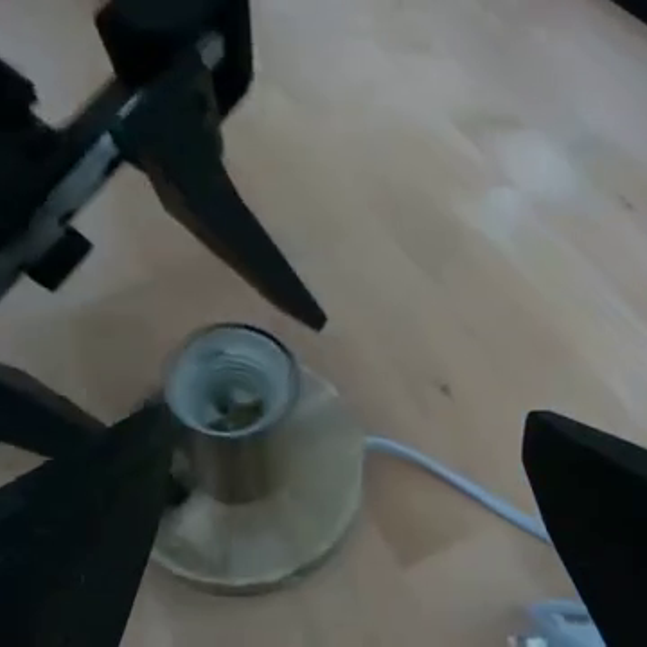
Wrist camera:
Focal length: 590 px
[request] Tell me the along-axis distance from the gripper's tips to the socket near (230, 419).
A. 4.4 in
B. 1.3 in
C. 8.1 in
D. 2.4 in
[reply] D. 2.4 in
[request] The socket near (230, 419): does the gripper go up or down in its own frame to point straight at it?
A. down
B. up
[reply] A. down
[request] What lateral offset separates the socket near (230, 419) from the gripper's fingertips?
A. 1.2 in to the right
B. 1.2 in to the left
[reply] B. 1.2 in to the left
